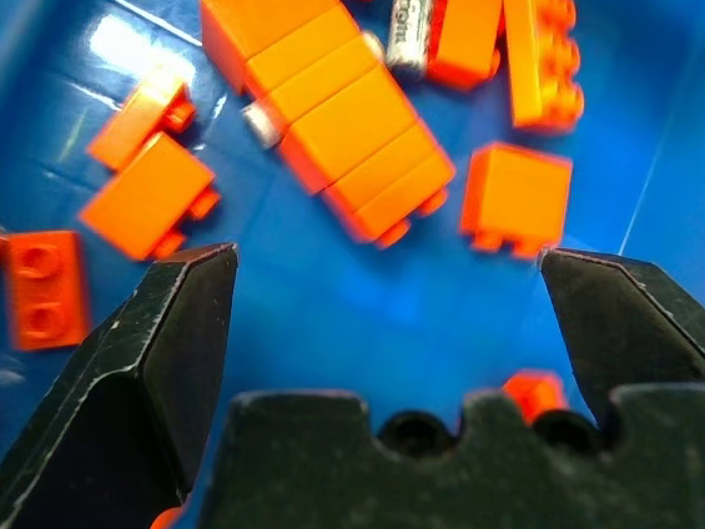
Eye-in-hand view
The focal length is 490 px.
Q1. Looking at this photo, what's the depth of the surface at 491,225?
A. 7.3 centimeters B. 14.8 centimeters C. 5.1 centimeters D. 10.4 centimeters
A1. B.

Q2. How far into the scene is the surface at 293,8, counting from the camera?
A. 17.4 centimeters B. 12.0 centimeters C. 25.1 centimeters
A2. B.

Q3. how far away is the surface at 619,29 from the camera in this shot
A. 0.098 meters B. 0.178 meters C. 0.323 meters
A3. B.

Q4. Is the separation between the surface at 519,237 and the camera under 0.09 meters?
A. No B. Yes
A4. A.

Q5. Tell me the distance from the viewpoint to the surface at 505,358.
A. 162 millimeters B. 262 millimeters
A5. A.

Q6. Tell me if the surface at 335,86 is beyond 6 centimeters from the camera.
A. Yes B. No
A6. A.

